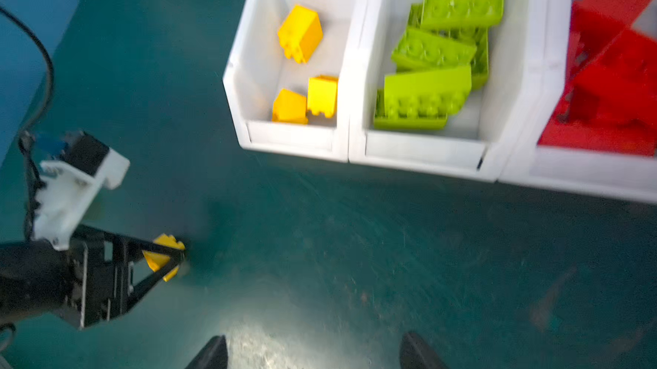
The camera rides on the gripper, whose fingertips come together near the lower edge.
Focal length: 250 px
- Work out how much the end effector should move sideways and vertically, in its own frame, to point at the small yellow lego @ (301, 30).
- left by 0.7cm, up by 13.4cm
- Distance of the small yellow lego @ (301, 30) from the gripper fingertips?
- 29.8cm
